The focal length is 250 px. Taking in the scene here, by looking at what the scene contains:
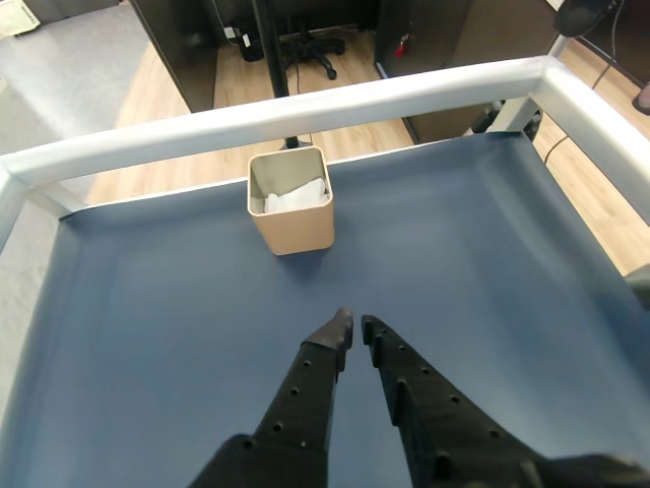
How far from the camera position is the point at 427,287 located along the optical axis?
284 mm

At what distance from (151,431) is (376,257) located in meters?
0.292

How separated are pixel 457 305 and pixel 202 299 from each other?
0.288 meters

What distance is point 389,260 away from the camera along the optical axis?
29.9 cm

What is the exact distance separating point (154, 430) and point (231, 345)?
0.333 ft

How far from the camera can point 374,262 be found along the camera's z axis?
0.299 metres

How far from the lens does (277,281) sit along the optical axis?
29.7 centimetres

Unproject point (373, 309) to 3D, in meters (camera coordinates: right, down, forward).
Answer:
(0.061, 0.073, 0.277)

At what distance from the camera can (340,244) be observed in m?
0.312

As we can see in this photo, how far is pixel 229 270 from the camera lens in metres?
0.306

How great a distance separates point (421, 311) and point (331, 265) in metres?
0.111

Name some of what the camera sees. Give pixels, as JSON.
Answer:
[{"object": "white rail", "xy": [306, 107]}, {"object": "box", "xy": [293, 227]}]

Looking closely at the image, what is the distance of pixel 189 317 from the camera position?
28.5 cm

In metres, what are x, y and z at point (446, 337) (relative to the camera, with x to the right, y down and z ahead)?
(0.134, 0.097, 0.261)

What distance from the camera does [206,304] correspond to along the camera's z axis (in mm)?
290
